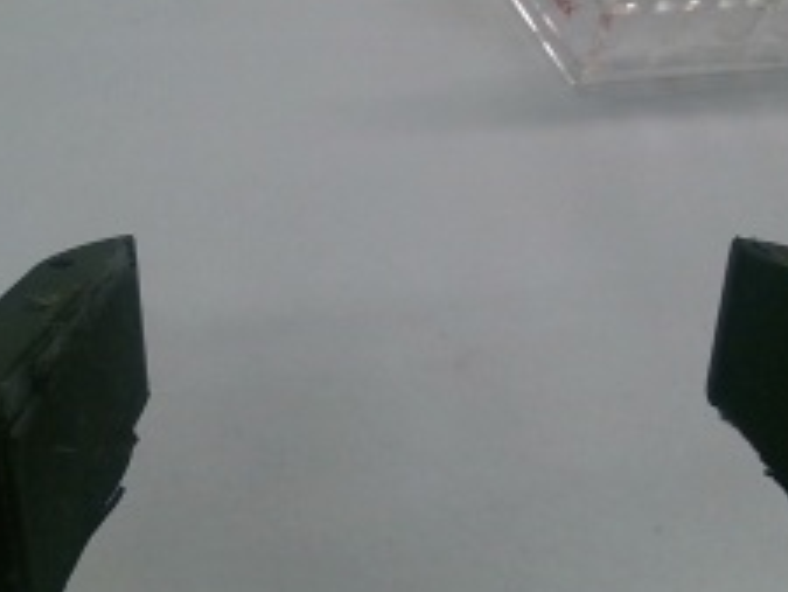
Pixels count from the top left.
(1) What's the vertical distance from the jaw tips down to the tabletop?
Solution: Approx. 6.6cm
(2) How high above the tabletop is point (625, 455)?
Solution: Approx. 0.0cm
